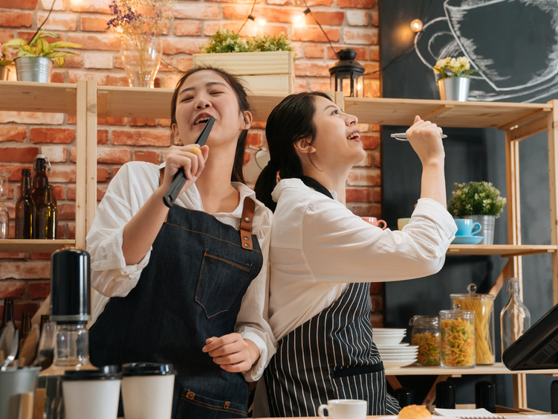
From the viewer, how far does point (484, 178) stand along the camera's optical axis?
2.67 m

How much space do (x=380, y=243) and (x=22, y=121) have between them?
1607 mm

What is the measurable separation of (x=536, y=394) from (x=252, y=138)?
1542 millimetres

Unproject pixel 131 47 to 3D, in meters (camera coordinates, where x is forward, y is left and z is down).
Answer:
(2.20, 0.51, -0.56)

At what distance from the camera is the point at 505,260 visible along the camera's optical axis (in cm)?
263

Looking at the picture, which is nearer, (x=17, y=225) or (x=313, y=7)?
(x=17, y=225)

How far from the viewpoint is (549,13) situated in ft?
9.14

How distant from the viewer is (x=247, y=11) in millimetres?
2617

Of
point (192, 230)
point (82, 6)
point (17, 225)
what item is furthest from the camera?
point (82, 6)

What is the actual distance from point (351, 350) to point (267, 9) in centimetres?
161

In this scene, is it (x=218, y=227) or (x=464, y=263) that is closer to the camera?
(x=218, y=227)

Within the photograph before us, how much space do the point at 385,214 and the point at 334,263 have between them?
111cm

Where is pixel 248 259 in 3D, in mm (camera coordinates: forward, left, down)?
(1495, 72, 118)

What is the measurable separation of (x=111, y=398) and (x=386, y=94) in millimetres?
2156

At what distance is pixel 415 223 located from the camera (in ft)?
4.92

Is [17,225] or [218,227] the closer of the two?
[218,227]

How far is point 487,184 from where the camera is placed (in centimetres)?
242

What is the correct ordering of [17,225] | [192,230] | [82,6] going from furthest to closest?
[82,6], [17,225], [192,230]

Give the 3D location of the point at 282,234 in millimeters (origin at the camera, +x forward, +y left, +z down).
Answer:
(1566, -9, 61)

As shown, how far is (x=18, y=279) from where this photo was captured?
233 cm

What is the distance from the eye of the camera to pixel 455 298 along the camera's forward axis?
2384 mm

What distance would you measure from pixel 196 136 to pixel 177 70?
105cm

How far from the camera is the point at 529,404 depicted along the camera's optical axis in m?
2.57
